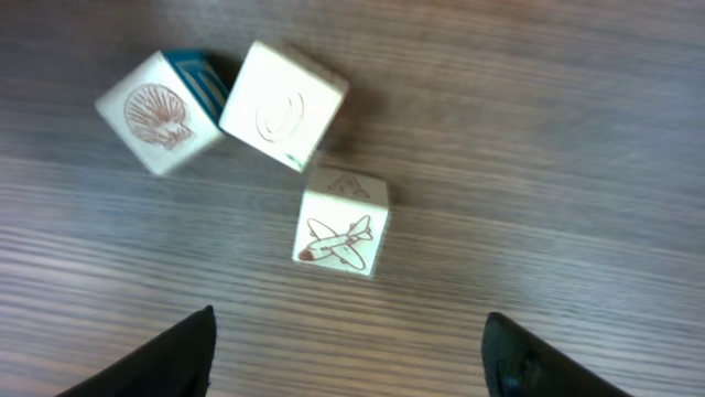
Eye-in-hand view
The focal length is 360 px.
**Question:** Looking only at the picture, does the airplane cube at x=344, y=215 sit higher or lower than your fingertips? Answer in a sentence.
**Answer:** In the picture, the airplane cube at x=344, y=215 appears higher than the fingertips.

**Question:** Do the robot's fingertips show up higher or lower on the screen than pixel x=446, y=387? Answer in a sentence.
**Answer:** In the picture, the robot's fingertips appear higher than pixel x=446, y=387.

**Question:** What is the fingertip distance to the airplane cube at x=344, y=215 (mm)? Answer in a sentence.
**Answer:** The gap from the gripper tips to the airplane cube at x=344, y=215 is around 40 millimetres.

